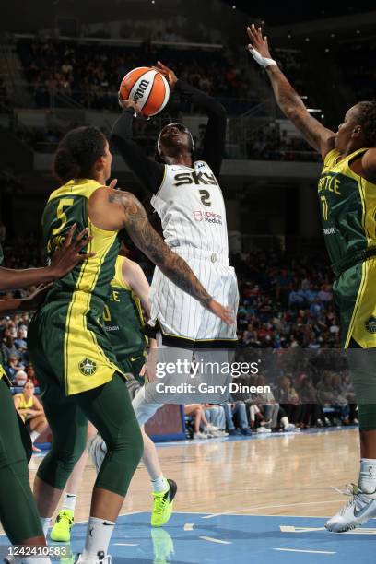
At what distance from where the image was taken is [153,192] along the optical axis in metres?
5.59

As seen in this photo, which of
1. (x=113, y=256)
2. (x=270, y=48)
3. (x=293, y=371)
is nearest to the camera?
(x=113, y=256)

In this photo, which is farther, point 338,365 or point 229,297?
point 338,365

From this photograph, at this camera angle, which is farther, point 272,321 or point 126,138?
point 272,321

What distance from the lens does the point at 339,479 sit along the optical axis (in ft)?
30.1

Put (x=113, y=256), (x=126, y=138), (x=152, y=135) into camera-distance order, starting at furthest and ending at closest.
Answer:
(x=152, y=135), (x=126, y=138), (x=113, y=256)

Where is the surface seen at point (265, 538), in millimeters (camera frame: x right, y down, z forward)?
(500, 1647, 5625)

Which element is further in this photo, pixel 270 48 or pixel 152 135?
pixel 270 48

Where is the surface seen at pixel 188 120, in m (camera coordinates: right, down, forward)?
(0.01, -4.27, 23.17)

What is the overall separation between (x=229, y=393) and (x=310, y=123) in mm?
3711

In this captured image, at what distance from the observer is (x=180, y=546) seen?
5414 millimetres

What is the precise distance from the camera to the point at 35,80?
24766 mm

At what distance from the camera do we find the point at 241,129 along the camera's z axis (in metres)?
24.0

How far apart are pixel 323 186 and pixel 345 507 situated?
1647 millimetres

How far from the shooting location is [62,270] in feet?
12.6

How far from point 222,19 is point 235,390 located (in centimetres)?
2098

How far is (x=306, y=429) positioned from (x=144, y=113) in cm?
1331

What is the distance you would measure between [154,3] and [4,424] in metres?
27.7

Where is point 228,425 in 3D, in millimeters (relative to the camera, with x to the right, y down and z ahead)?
(762, 2723, 16656)

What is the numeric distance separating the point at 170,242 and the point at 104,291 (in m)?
1.59

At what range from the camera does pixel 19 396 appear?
498 inches

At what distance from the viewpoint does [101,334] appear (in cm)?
403

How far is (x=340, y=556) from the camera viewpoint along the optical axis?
496cm
